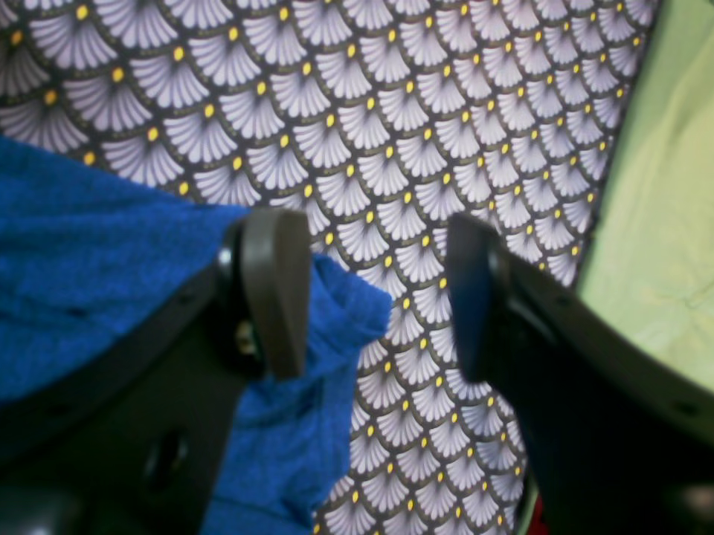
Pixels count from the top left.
Work out how far point column 462, row 477 is from the camera's viewpoint. Measure in centimeters. Write numbers in words.
twenty-seven centimetres
Depth to point column 596, row 44, please. Measure in centimeters. Write numbers in words.
twenty-eight centimetres
I need to know which of point column 148, row 142 and point column 357, row 146 is farther from the camera.
point column 357, row 146
What's the depth of point column 375, row 143 in this frame (centimeters)? Write numbers in words.
twenty-three centimetres
Please report the distance between the lens and point column 343, row 383. Measure in centimeters. Write numbers in words.
twenty-three centimetres
Estimate how far from the lens point column 345, row 488 is. Measure in centimeters. Write numbers in words.
twenty-four centimetres
Tell me how far it is between point column 345, row 488 and point column 343, row 383. Measure in centimeters. Write numbers in words.
seven centimetres
